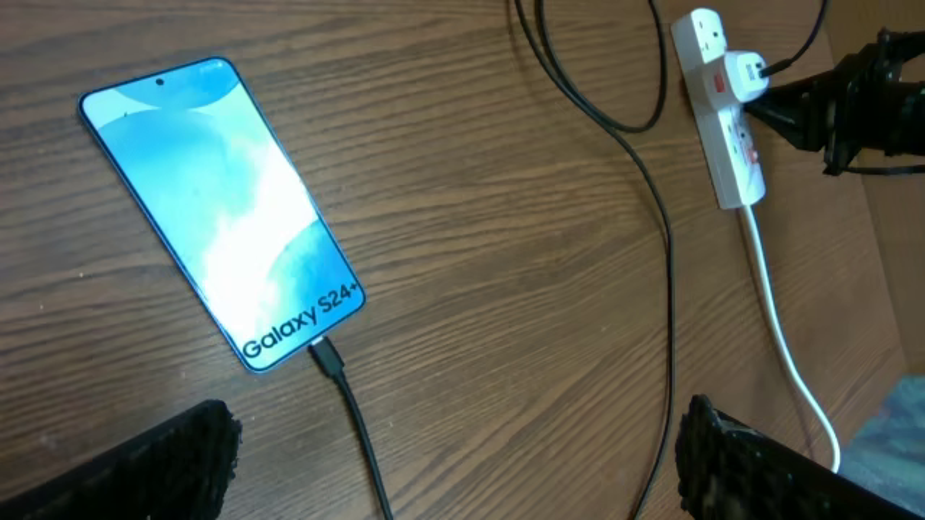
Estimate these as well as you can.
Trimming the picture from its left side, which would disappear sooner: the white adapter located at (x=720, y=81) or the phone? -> The phone.
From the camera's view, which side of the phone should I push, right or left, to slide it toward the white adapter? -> Left.
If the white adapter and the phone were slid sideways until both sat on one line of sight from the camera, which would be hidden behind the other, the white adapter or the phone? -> The white adapter.
